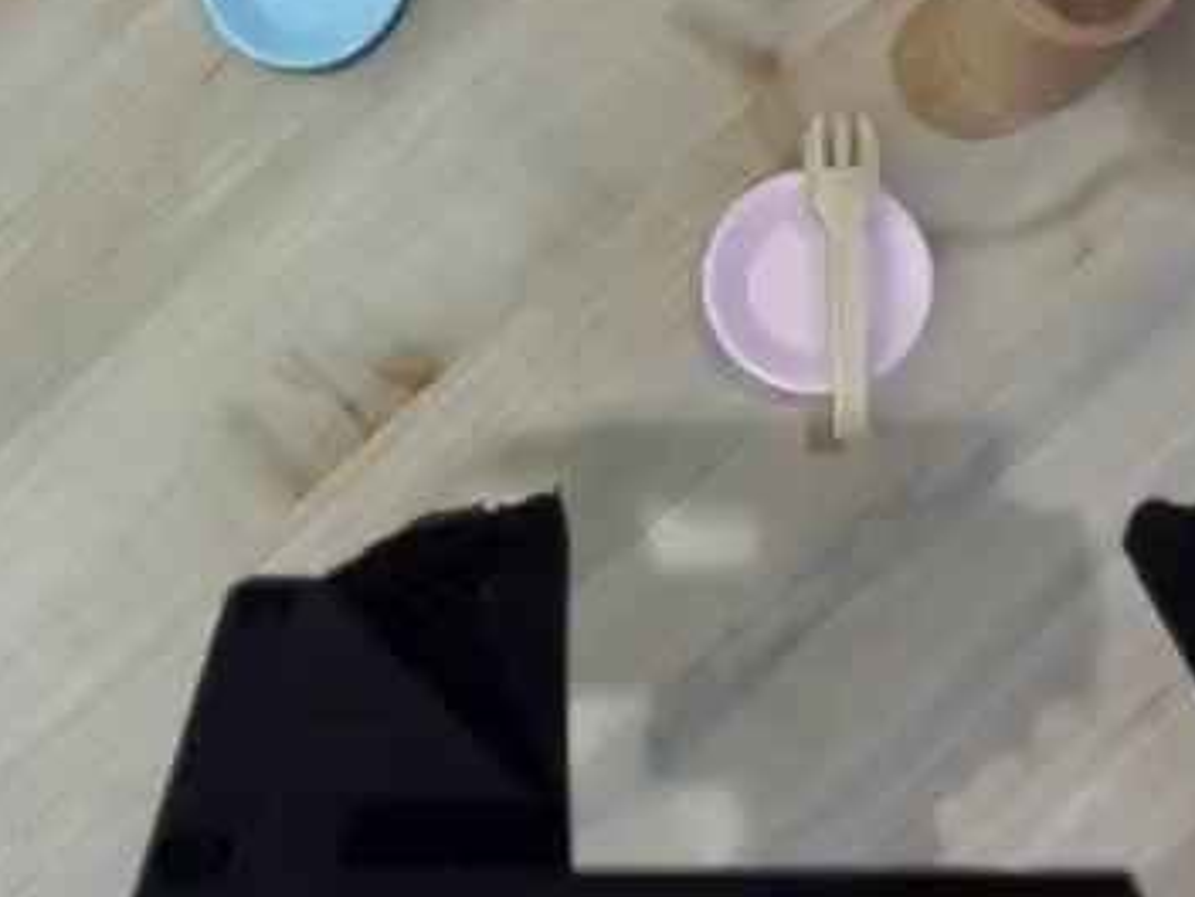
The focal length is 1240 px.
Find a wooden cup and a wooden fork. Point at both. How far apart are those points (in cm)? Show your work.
Wooden cup: at (1023, 35), depth ≈ 39.4 cm
Wooden fork: at (840, 137), depth ≈ 44.2 cm
Offset across the image ≈ 5.2 cm
Depth offset = 44.2 - 39.4 = 4.8 cm
Straight-line distance = √(offset across the image² + depth offset²) = √(5.2² + 4.8²) = 7.1 cm
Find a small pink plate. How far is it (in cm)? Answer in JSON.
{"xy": [765, 300], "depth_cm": 44.0}
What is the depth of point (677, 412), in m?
0.443
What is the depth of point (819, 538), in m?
0.435
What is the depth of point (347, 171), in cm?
45.9
